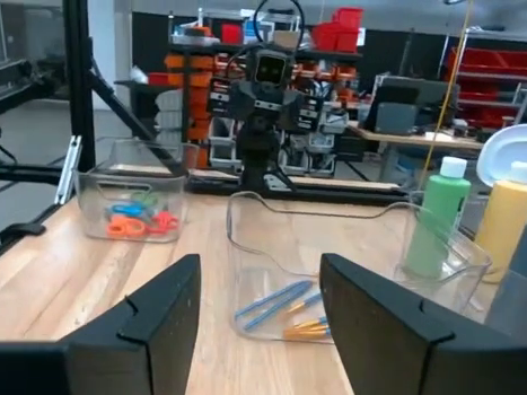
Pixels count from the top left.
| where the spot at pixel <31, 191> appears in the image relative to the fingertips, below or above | above |
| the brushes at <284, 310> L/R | right |
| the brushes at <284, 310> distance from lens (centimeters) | 42.3 |
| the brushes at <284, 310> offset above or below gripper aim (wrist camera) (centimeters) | down by 20.9 |
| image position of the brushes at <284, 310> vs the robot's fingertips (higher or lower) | lower |
